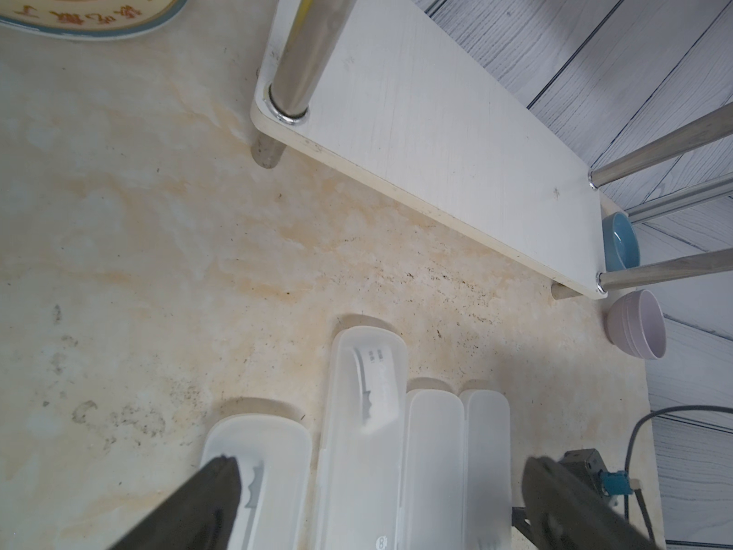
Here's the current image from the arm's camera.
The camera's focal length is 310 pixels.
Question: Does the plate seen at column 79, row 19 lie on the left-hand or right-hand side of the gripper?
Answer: left

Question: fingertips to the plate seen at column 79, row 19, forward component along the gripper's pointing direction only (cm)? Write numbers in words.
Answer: nineteen centimetres

